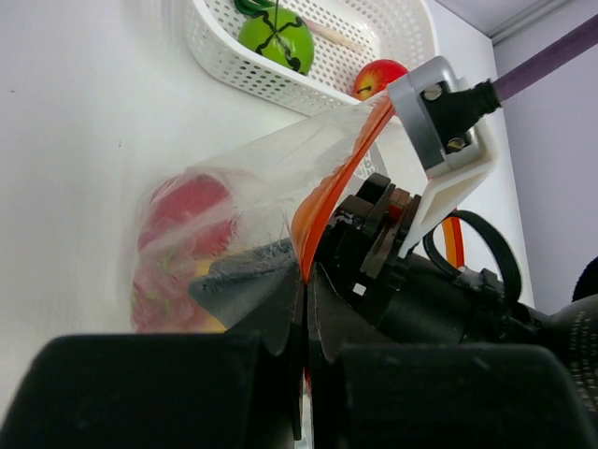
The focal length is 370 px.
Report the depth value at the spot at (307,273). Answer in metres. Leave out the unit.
0.126

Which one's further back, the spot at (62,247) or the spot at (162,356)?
spot at (62,247)

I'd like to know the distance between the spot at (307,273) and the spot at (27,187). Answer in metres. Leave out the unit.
0.276

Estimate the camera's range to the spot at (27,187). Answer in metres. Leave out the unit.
0.286

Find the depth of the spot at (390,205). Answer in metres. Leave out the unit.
0.154

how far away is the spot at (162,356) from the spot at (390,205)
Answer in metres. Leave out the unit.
0.132

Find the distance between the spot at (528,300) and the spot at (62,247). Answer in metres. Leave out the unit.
0.773

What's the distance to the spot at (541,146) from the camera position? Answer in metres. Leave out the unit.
0.758

